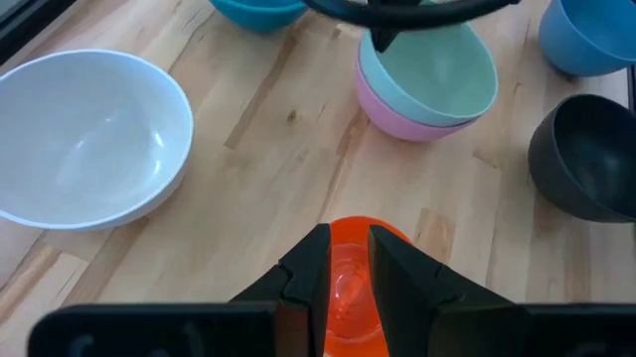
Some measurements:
Query: The pink bowl at (407, 125) — depth? Report lengths in mm.
Result: 318 millimeters
Query: I need to know which of the surface at (28, 91) and the surface at (200, 97) is farther from the camera.
Result: the surface at (200, 97)
Query: What's the camera-distance offset of the surface at (30, 18) beyond the surface at (431, 275)? Report lengths in mm.
Result: 258 millimeters
Query: What is the direct line distance between the surface at (102, 143) and the pink bowl at (407, 125)? Report lengths in mm.
Result: 291 millimeters
Query: Using depth, how far is the surface at (30, 18) from the surface at (28, 91)? Report lengths in mm.
Result: 143 millimeters
Query: Could you check which is nearer to the camera, the surface at (478, 128) or the surface at (102, 143)?
Result: the surface at (102, 143)
Query: For the log: distance between the surface at (200, 97) and the surface at (492, 213)? Report lengths in mm.
Result: 350 millimeters
